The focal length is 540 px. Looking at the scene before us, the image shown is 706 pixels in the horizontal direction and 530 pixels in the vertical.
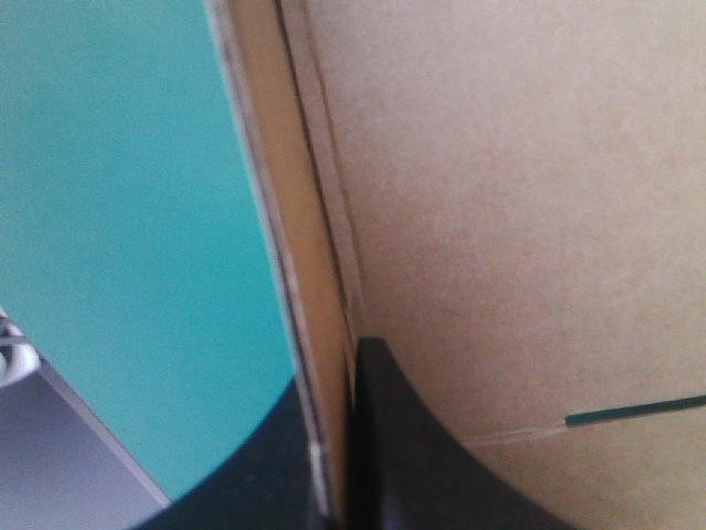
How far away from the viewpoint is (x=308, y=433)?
3.14 inches

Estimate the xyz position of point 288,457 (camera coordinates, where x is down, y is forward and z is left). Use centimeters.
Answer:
(2.9, 7.4, 0.8)

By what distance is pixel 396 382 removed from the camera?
0.096 meters

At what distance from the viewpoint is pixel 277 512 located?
0.060 m

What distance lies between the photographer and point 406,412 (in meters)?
0.086

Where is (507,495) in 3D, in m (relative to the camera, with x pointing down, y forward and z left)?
(0.030, 0.065, -0.019)

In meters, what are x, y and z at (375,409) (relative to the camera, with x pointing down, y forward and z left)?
(0.027, 0.088, -0.004)

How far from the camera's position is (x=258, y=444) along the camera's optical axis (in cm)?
7.7

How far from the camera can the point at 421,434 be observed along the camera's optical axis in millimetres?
80

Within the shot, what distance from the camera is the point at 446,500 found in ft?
0.208

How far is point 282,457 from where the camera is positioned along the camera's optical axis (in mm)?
74

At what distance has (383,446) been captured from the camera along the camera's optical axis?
0.077 m
